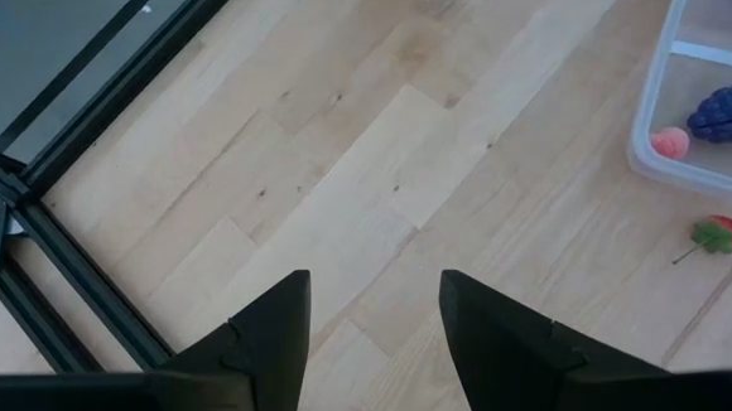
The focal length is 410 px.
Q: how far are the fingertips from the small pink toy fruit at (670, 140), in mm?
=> 299
